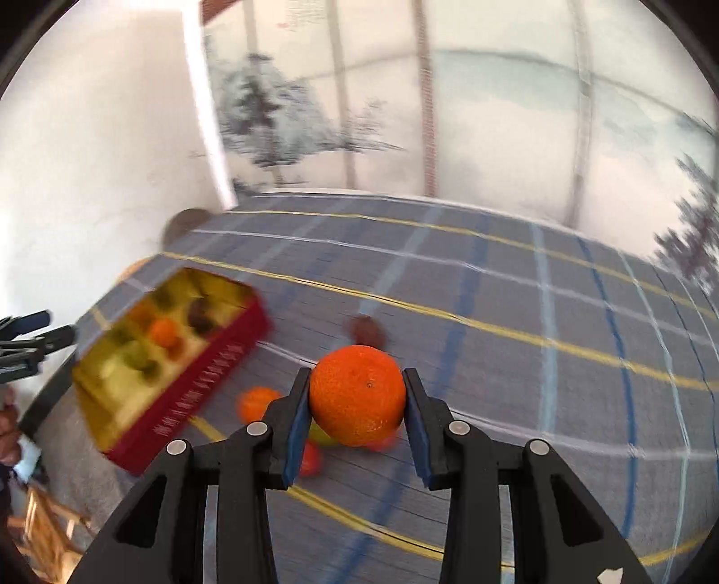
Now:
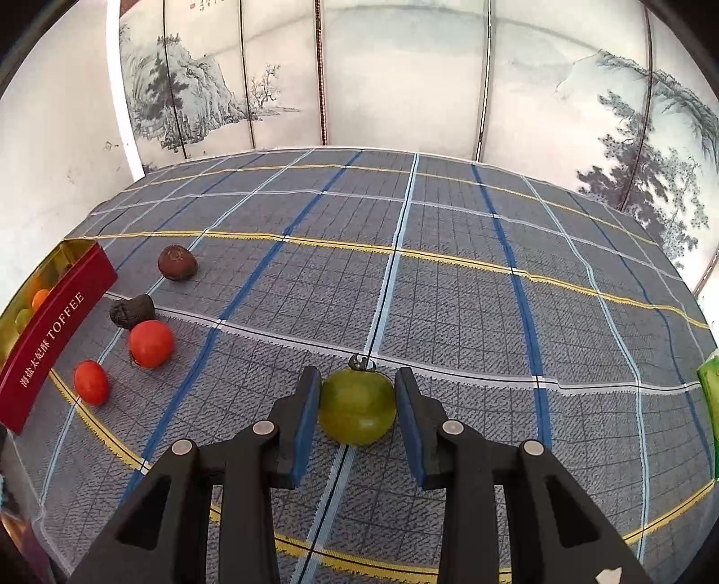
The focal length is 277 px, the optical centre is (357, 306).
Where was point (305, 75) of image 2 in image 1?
[410, 114]
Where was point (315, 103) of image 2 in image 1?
[421, 144]
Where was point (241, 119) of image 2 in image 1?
[338, 148]
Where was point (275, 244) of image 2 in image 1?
[454, 325]
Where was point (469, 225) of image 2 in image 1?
[591, 314]
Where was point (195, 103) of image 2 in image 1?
[289, 126]
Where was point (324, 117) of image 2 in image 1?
[434, 162]
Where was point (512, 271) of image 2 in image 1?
[622, 362]
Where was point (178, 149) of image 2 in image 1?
[269, 168]
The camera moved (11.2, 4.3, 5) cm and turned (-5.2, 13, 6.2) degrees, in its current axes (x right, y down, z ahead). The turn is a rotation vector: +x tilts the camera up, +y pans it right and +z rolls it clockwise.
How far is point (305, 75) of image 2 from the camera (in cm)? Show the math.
Same point in image 1: (410, 114)
Lens distortion: too large to triangulate
Estimated depth ≈ 66.3 cm
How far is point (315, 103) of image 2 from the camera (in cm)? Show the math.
Same point in image 1: (421, 144)
Lens distortion: too large to triangulate
Estimated depth ≈ 72.4 cm
